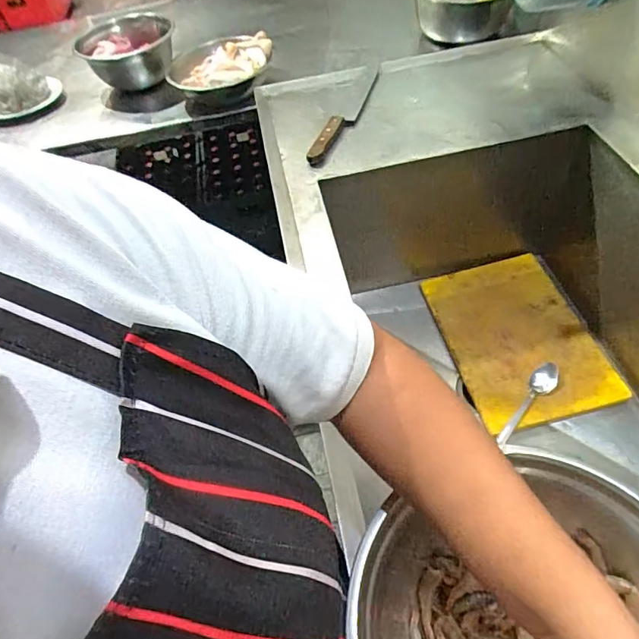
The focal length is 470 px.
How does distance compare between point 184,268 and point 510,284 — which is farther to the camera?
point 510,284

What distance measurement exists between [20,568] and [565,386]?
0.840m

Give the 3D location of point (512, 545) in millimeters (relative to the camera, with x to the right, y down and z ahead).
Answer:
(98, 114, 236)

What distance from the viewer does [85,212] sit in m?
0.179

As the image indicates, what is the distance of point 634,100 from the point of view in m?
0.769

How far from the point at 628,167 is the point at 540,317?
0.305m

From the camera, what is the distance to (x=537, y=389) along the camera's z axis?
81.1 centimetres

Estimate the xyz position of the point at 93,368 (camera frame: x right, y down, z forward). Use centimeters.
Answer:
(-7.9, 1.7, 16.3)

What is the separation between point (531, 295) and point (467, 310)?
133 millimetres

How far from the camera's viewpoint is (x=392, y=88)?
960 millimetres

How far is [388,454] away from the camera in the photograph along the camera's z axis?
289 millimetres

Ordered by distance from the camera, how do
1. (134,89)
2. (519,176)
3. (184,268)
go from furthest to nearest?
(134,89) → (519,176) → (184,268)

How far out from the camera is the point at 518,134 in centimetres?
83.2

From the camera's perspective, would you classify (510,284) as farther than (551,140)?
Yes

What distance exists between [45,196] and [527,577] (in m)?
0.269

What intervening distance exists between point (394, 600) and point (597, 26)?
1011mm

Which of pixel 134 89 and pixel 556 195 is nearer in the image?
pixel 556 195

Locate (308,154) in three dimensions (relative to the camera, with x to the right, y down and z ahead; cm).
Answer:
(-1.8, -27.5, 78.0)

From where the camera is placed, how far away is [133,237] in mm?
191

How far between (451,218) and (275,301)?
813mm

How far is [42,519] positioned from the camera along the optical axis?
0.141 meters

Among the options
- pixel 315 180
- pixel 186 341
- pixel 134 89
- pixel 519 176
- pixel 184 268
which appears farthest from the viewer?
pixel 134 89

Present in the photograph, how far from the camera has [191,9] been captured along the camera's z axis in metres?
1.914
